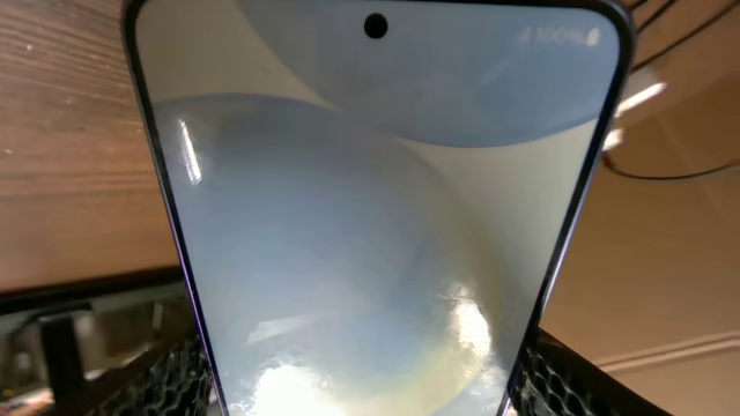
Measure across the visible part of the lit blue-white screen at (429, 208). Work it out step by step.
Physical size ≈ 7.6 cm
Endpoints: (168, 208), (579, 208)
Apparent size = 579 − 168 = 411 px
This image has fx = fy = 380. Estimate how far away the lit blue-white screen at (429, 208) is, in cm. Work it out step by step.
Distance from the camera = focal length × physical size / apparent size = 380 × 7.6 / 411 = 7.0 cm
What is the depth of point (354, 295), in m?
0.080
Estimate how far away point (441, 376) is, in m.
0.088
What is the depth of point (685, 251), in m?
0.733
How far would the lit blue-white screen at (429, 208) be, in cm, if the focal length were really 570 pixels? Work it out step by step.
Distance from the camera = focal length × physical size / apparent size = 570 × 7.6 / 411 = 10.5 cm
